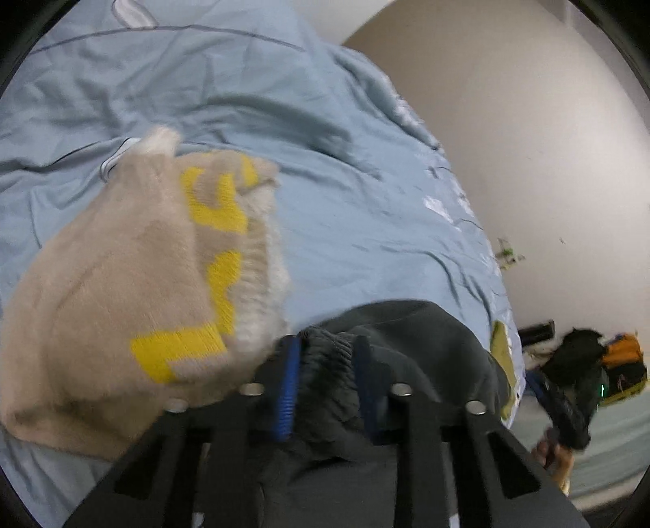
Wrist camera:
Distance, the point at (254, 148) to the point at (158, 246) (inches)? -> 8.4 inches
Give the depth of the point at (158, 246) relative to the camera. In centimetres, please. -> 10.6 centimetres
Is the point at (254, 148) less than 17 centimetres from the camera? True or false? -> false
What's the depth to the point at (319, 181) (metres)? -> 0.326 metres
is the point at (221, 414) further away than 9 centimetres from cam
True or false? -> false
